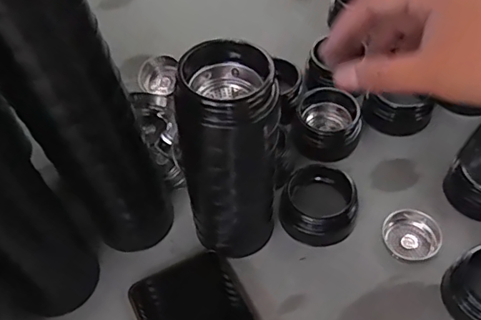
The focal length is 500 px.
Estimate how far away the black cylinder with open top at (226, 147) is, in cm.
34.9
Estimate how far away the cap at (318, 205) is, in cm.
41.6
